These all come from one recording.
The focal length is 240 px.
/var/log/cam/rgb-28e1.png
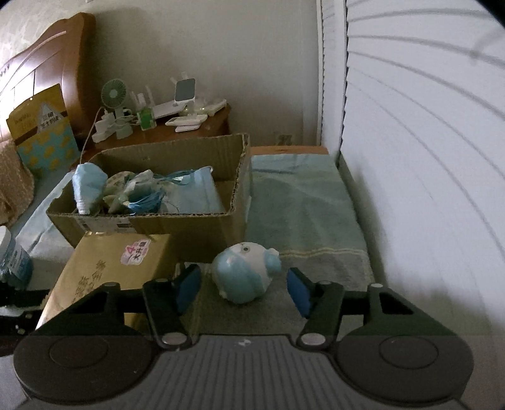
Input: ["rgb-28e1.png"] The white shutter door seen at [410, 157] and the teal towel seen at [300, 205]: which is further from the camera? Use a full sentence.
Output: Seen from the camera, of the white shutter door seen at [410, 157] and the teal towel seen at [300, 205] the further one is the teal towel.
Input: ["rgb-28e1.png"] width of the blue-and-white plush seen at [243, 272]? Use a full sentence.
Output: The real width of the blue-and-white plush seen at [243, 272] is roughly 5.2 cm.
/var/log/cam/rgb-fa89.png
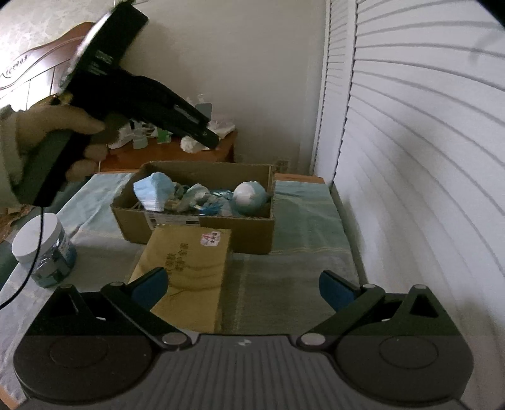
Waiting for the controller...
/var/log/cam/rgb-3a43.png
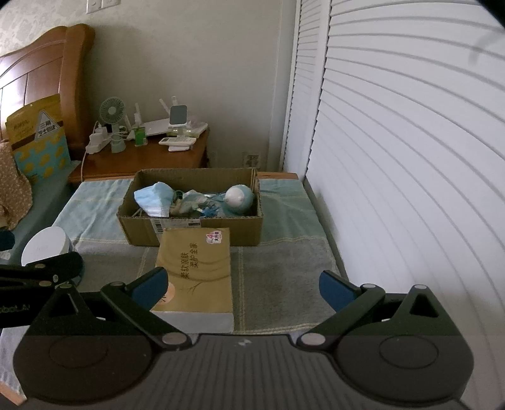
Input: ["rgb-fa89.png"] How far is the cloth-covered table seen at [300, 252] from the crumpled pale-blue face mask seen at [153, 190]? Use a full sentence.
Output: The actual distance between the cloth-covered table seen at [300, 252] and the crumpled pale-blue face mask seen at [153, 190] is close to 21.0 cm.
